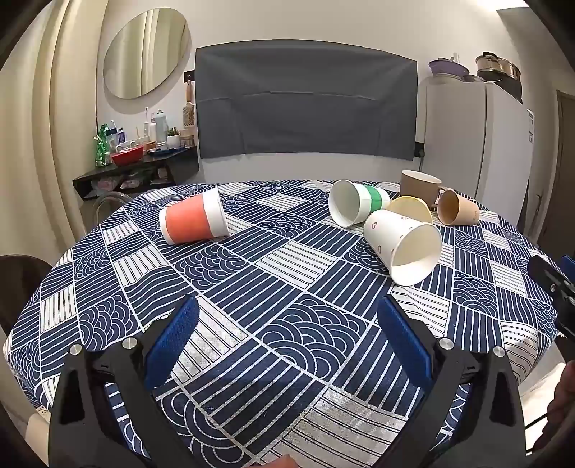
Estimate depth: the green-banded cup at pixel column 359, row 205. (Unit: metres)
around 0.308 metres
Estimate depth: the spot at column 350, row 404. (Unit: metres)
around 0.115 metres
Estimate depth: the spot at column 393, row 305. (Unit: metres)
around 0.096 metres
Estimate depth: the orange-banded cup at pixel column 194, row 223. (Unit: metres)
around 0.275 metres
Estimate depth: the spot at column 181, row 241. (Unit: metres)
around 0.287 metres
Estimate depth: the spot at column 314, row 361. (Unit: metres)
around 0.151 metres
